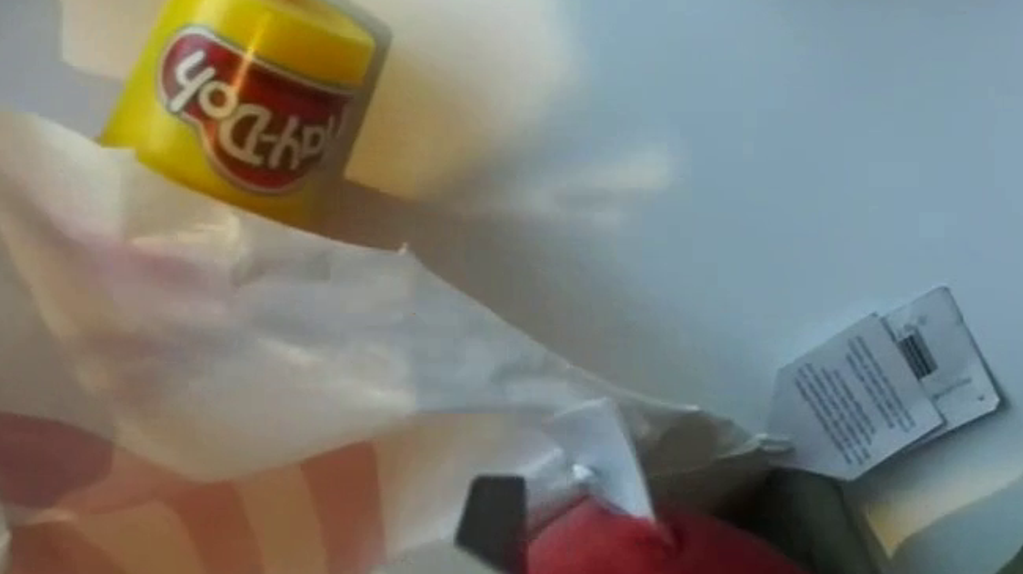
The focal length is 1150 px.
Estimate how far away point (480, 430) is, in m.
0.248
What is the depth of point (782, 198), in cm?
25.2
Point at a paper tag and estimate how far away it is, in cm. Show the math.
Pixel: (850, 403)
Opposite edges: (792, 442), (910, 370)
Size in pixels = √((910 - 792)² + (442 - 370)²) = 138 px
Actual size ≈ 3.2 cm
Distance from the camera = focal length × actual size / size in pixels = 1150 × 3.2 / 138 = 26.7 cm
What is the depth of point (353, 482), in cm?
26.9
